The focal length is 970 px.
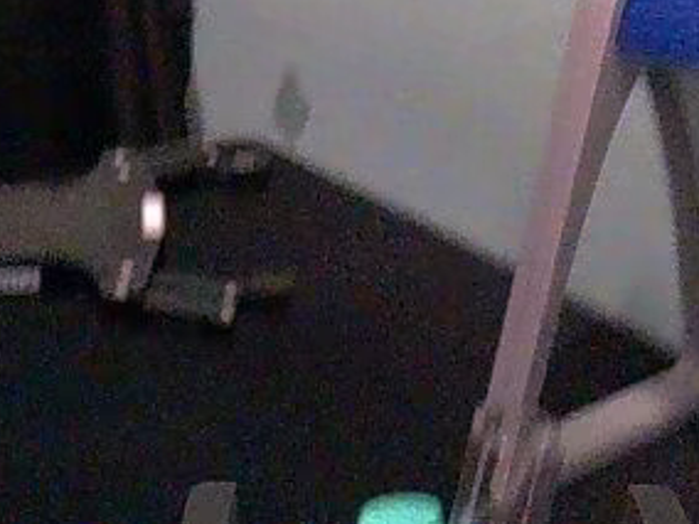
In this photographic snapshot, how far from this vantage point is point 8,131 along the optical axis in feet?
3.29

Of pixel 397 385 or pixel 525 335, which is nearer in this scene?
pixel 525 335

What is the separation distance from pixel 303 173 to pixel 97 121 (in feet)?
1.02

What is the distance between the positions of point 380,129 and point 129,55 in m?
0.35

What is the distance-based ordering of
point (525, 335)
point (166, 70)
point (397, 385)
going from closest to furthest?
1. point (525, 335)
2. point (397, 385)
3. point (166, 70)

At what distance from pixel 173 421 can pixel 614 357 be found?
250mm

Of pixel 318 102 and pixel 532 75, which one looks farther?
pixel 318 102

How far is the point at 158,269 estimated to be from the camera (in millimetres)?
404

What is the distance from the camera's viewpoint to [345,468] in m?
0.48

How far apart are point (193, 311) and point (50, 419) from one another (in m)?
0.18

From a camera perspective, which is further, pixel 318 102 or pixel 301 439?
pixel 318 102

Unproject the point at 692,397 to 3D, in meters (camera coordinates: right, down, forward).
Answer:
(0.177, 0.070, 0.496)

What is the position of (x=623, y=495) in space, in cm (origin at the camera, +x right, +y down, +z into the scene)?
(12.6, 10.7, 44.7)

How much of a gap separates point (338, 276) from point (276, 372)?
4.95 inches

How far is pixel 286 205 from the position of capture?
31.23 inches

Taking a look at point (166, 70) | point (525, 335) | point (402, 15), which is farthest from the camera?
point (166, 70)

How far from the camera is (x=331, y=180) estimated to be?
84.4cm

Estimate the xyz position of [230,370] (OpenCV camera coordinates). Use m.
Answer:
(-0.067, 0.061, 0.561)

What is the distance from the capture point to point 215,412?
0.53 meters

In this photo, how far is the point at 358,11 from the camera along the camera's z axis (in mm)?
758

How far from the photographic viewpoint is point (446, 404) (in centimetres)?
52.2

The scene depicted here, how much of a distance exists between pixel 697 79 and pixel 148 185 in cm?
24.3

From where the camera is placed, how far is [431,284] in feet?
2.15
